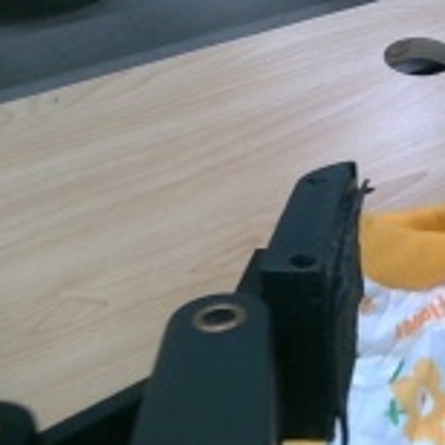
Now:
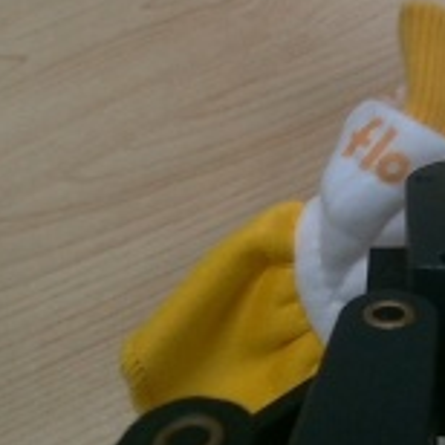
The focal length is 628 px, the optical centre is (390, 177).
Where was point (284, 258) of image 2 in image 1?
out of view
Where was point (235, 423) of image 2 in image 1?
on the gripper
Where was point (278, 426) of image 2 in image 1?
on the gripper
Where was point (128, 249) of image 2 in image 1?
out of view
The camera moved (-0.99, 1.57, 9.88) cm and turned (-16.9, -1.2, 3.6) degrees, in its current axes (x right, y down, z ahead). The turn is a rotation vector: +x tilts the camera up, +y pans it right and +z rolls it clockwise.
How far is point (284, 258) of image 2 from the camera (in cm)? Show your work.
Match in image 1: out of view, so can't triangulate
Depth ≈ 11.0 cm
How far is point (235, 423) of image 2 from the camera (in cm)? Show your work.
Match in image 1: it moves with the camera, so can't triangulate
Depth ≈ 5.8 cm
